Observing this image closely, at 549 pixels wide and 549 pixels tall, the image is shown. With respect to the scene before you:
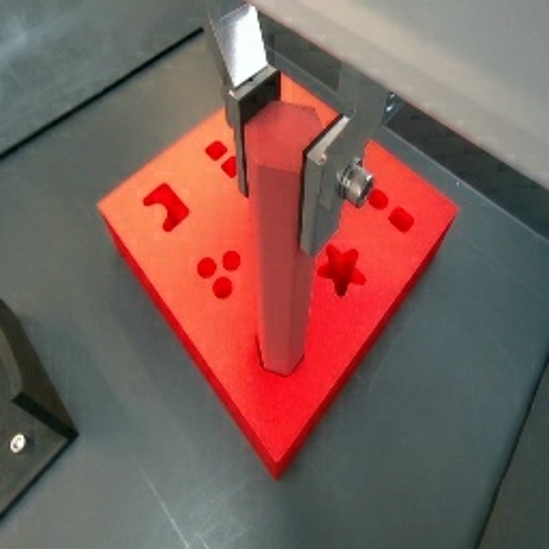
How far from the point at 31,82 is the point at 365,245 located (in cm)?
42.0

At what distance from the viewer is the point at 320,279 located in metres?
0.261

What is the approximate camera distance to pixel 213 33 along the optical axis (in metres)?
0.120

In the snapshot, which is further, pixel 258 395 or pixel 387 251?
pixel 387 251

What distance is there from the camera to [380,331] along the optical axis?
0.279 metres

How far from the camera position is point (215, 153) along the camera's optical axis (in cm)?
33.6

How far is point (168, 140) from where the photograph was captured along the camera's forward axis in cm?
40.6

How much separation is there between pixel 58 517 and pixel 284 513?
0.160 metres

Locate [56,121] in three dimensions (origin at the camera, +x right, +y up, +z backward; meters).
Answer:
(-0.267, 0.145, -0.419)

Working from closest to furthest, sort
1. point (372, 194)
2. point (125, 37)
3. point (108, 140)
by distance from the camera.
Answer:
point (372, 194), point (108, 140), point (125, 37)

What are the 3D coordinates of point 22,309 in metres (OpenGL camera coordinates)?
(-0.227, -0.025, -0.306)

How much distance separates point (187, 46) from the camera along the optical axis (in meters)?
0.497

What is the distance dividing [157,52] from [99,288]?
0.297 m

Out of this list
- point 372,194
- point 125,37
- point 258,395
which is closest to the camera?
point 258,395

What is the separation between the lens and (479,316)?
0.303m

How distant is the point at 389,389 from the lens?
275mm

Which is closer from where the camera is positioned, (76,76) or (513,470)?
(513,470)

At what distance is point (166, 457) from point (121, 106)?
0.345 m

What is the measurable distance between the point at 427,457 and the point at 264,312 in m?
0.165

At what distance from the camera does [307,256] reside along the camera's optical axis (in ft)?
0.524

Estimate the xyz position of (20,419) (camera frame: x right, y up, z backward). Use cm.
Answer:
(-19.4, -8.5, -25.9)

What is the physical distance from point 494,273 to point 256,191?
296 mm

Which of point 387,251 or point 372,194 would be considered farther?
point 372,194
